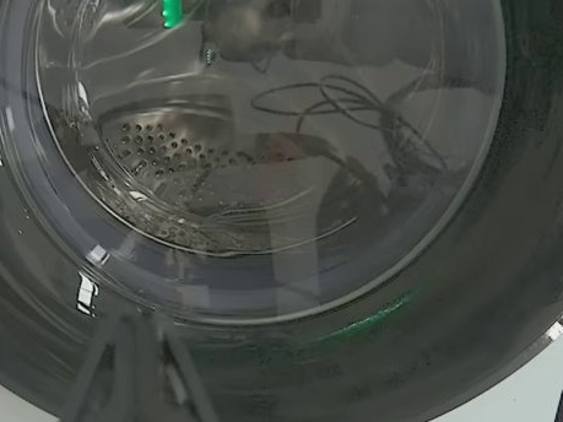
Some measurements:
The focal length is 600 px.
**Question:** Camera-to-point (0, 16) range? (Unit: millimetres)
**Answer:** about 308mm

**Question:** What's the depth of point (277, 84) in this frame? (Unit: millimetres)
**Answer:** about 352mm

**Question:** Between point (436, 398) and point (0, 16), what's the distance? (Unit: millimetres)
**Answer:** about 336mm

**Question:** Where along the depth axis is point (436, 398), counting from the camera? (Unit: millimetres)
**Answer:** about 376mm

**Question:** Tell me the distance from the viewpoint to point (115, 96). (Unit: millimetres)
**Answer:** about 348mm

